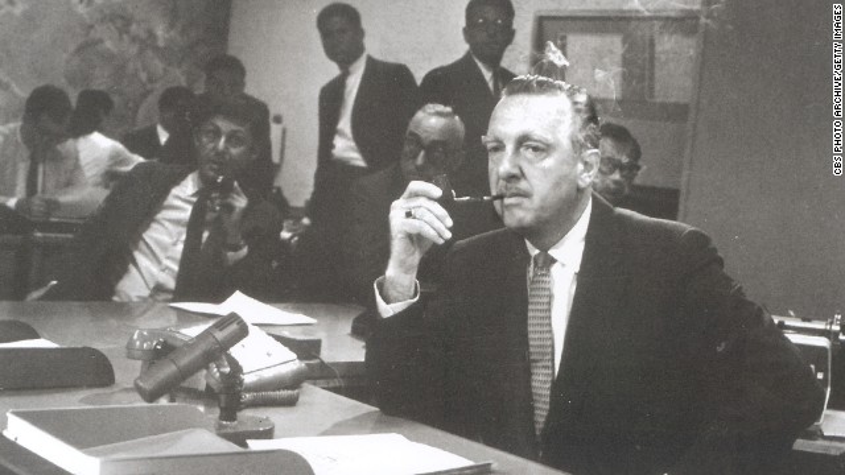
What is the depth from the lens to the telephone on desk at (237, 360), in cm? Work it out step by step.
Edge pixels: (133, 358), (304, 364)
Real span across the view ≈ 30.1 cm
Span in pixels = √((304 - 133)² + (364 - 358)²) = 171 px
Focal length ≈ 1000 px
Depth = focal length × real span / span in pixels = 1000 × 30.1 / 171 = 176.0 cm
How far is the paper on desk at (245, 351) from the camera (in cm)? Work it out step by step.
Edge pixels: (180, 330), (297, 360)
Real span across the view ≈ 21.9 cm
Span in pixels = √((297 - 180)² + (360 - 330)²) = 121 px
Depth = focal length × real span / span in pixels = 1000 × 21.9 / 121 = 181.0 cm
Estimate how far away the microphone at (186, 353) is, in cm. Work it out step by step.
Edge pixels: (138, 393), (244, 319)
Real span across the view ≈ 18.0 cm
Span in pixels = √((244 - 138)² + (393 - 319)²) = 129 px
Depth = focal length × real span / span in pixels = 1000 × 18.0 / 129 = 139.5 cm
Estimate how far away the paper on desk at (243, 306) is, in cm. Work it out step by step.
Edge pixels: (170, 304), (317, 321)
Real span across the view ≈ 40.3 cm
Span in pixels = √((317 - 170)² + (321 - 304)²) = 148 px
Depth = focal length × real span / span in pixels = 1000 × 40.3 / 148 = 272.3 cm
